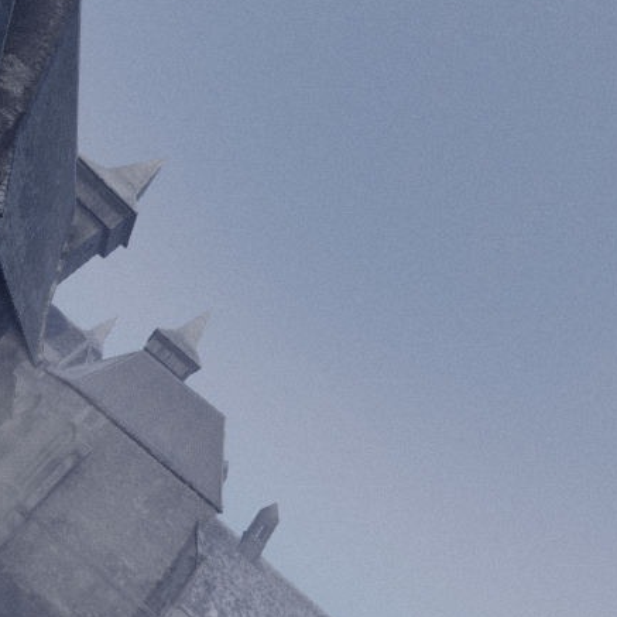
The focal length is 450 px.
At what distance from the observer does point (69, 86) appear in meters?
12.9

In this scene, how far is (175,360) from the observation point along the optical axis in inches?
1294

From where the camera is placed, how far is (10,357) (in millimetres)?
16768

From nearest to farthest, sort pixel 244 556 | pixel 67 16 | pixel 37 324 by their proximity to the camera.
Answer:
pixel 67 16
pixel 37 324
pixel 244 556

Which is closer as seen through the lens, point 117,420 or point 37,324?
point 37,324

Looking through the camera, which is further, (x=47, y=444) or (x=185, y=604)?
(x=185, y=604)

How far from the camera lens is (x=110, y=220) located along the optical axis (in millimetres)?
21593

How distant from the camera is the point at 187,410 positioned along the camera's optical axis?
1035 inches

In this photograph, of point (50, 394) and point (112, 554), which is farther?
point (50, 394)

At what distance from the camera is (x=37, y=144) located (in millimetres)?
11032

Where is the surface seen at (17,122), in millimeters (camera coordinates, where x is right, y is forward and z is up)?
(-6016, 8599, 3847)

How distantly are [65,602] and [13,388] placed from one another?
9548mm

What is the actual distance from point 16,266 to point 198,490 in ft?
50.1

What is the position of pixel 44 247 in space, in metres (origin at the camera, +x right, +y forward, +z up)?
(-9.85, 15.73, 2.27)

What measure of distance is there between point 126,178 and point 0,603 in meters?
19.7

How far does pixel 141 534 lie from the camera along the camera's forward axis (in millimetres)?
21058

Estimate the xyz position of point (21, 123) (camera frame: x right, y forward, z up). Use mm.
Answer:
(-5994, 8703, 3859)

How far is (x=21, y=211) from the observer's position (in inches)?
443

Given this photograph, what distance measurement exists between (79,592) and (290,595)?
24843 millimetres

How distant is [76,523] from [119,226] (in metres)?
14.4

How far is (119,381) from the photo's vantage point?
24.7 meters

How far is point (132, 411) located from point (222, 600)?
18569mm

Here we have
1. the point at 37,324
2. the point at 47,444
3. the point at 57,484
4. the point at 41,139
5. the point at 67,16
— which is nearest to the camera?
the point at 67,16
